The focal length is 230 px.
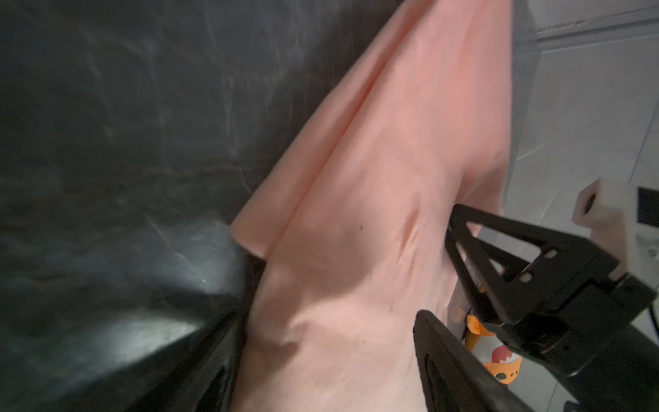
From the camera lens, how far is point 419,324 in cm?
9.0

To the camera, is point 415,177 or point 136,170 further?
point 415,177

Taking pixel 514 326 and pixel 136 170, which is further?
pixel 514 326

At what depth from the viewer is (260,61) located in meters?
0.082

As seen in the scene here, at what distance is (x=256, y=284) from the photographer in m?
0.099

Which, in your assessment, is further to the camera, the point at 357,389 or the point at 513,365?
the point at 513,365

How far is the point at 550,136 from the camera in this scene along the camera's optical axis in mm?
516

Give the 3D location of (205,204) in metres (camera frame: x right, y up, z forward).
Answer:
(-0.042, -0.002, 0.078)

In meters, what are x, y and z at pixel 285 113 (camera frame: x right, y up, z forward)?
(-0.017, 0.032, 0.092)

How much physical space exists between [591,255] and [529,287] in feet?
0.121

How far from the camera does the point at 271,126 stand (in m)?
0.089

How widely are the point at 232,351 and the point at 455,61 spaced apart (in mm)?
155

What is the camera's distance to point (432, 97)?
4.34 inches

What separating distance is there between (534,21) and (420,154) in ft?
1.825

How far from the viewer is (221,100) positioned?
0.248 feet

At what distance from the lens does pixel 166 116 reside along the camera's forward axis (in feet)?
0.217

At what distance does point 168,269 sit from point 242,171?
0.038 m

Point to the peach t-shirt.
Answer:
(374, 142)
